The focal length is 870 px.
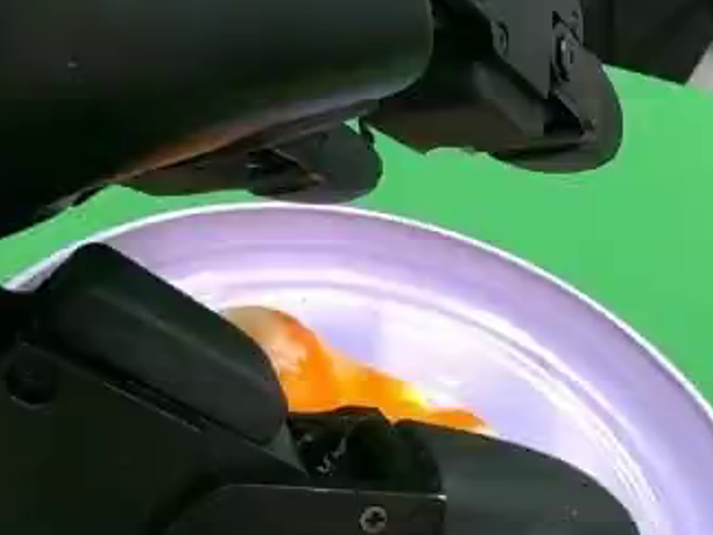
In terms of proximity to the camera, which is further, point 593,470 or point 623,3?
point 623,3

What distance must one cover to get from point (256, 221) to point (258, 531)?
16.6 centimetres

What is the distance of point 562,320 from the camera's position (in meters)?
0.253

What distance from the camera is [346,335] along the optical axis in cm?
25.0

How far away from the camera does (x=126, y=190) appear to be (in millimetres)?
292

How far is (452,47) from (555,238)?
21.2cm

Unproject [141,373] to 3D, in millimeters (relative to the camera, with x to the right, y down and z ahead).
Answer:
(-22, 11, 92)

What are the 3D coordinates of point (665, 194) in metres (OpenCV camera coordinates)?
(0.137, -0.032, 0.376)

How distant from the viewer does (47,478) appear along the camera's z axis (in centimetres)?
8.7

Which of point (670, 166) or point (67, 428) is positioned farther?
point (670, 166)

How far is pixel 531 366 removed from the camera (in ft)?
0.826

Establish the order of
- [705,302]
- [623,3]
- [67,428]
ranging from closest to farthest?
1. [67,428]
2. [705,302]
3. [623,3]

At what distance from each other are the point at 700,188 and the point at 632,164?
0.110ft

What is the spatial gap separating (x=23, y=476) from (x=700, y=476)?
18.2cm

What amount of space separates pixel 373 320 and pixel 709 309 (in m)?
0.136

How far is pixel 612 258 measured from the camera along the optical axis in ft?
1.060

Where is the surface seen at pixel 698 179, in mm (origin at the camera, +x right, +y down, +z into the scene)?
(161, -42, 396)

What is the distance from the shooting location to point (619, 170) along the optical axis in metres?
0.383

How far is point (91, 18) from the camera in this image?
6.4cm

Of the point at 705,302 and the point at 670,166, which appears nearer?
the point at 705,302

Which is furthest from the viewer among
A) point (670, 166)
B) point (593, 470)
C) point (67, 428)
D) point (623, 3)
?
point (623, 3)

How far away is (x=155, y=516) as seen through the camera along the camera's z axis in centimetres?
9.1
